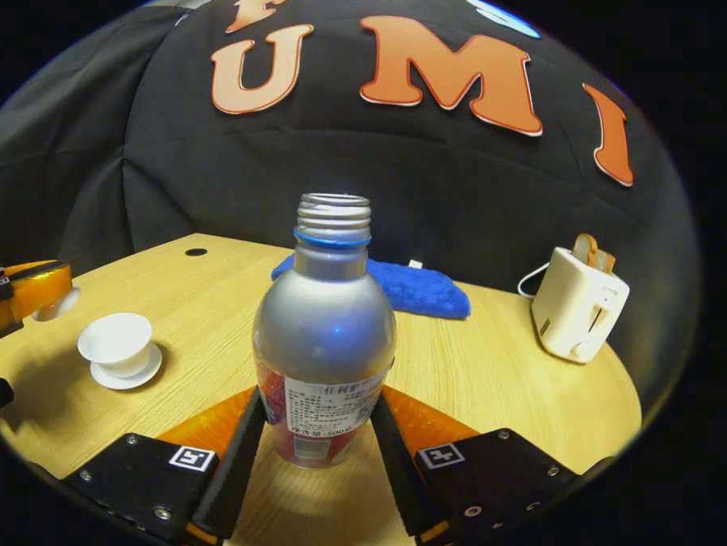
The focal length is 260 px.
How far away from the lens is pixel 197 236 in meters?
0.589

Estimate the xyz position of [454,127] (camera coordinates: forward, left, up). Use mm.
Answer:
(379, -182, 295)

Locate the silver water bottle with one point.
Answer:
[323,336]

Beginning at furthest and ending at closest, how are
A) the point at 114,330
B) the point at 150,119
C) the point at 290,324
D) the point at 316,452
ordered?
1. the point at 150,119
2. the point at 114,330
3. the point at 316,452
4. the point at 290,324

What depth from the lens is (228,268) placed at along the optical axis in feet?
1.452

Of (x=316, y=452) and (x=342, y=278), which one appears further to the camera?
(x=316, y=452)

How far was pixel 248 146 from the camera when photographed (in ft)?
1.487

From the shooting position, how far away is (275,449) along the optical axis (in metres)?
0.136

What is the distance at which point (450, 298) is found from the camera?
0.424 m

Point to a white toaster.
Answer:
[579,315]

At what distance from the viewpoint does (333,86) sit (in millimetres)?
374

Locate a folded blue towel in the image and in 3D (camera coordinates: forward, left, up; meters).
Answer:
(415, 289), at (0.443, -0.093, -0.031)

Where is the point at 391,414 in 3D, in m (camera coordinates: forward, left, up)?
(0.109, -0.018, -0.078)

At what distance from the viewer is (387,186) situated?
0.471 metres

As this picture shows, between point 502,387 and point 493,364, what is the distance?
48 millimetres

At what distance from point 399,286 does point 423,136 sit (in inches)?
12.41

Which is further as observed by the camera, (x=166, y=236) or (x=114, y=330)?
(x=166, y=236)

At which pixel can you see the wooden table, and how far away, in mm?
(504, 385), 263 mm

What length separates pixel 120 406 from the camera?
12.2cm

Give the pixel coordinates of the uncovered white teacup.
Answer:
[114, 340]

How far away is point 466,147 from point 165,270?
2.095ft

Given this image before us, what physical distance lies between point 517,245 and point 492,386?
0.348 meters
